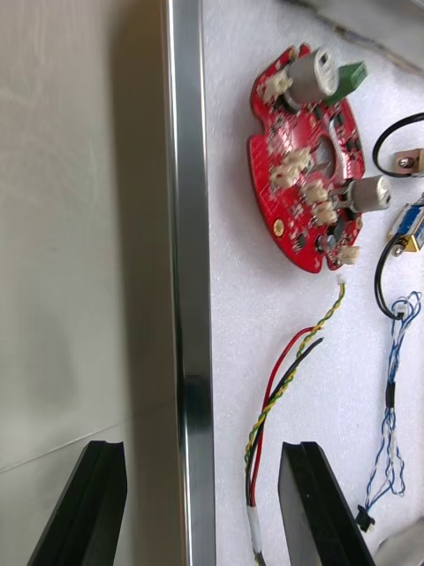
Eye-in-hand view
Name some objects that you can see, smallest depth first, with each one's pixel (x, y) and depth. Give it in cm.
red circuit board: [289, 218], 14.9 cm
blue white twisted cable: [410, 307], 25.3 cm

